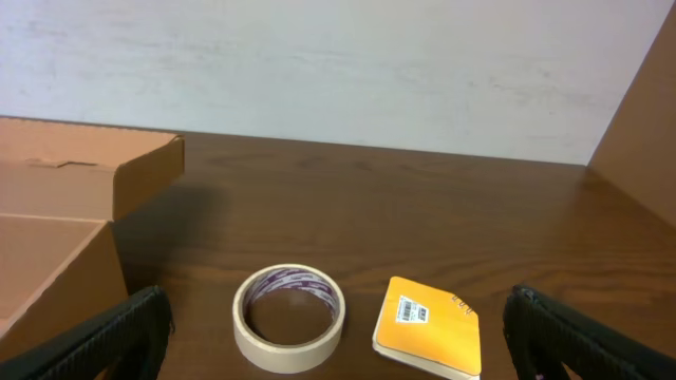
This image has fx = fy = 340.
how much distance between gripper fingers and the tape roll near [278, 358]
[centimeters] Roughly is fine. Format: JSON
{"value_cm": 17}
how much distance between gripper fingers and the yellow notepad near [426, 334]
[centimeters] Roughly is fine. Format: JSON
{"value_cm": 21}
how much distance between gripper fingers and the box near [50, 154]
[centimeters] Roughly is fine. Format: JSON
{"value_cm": 35}
